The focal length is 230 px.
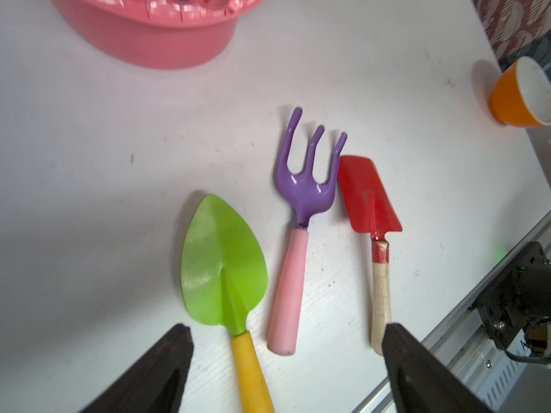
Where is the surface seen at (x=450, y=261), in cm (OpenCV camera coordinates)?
(24.2, 7.1, 30.8)

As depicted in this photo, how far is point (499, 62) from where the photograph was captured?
50.0cm

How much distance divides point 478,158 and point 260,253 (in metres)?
0.406

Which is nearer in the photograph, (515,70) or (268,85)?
(268,85)

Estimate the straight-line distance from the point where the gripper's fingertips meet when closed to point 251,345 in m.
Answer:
0.120

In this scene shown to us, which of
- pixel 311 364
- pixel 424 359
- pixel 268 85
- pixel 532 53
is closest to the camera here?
pixel 424 359

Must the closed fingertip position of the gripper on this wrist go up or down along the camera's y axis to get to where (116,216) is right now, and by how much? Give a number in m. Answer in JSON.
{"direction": "up", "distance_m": 0.041}

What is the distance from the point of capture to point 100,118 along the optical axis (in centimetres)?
20.0

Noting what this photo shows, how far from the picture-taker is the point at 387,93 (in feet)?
1.050

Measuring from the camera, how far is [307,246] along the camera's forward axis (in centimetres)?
22.6

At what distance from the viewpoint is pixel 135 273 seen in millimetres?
191

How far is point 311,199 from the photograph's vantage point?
245 millimetres

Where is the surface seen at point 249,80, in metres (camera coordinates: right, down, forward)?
(-0.027, -0.128, 0.251)

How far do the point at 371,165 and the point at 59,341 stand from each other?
0.317 meters

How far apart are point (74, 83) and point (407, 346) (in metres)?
0.277

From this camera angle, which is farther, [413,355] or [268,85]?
[268,85]

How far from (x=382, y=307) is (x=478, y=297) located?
0.192 metres

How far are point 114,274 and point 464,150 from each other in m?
0.486

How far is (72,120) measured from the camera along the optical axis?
19.3 cm

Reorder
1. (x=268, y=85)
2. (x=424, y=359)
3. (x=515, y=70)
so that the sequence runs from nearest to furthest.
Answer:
1. (x=424, y=359)
2. (x=268, y=85)
3. (x=515, y=70)

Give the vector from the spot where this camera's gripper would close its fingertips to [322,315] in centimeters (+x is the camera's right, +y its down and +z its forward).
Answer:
(4.2, 5.4, 13.9)

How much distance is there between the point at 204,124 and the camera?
22.7cm

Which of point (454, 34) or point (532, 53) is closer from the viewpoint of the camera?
point (454, 34)

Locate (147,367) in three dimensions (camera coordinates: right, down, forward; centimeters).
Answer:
(-3.9, 4.6, 7.4)

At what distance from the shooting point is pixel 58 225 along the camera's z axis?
180 mm

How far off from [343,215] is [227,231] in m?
0.133

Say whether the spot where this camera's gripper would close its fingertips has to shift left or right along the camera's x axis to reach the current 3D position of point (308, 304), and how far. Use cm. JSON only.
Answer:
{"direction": "right", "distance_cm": 2.8}
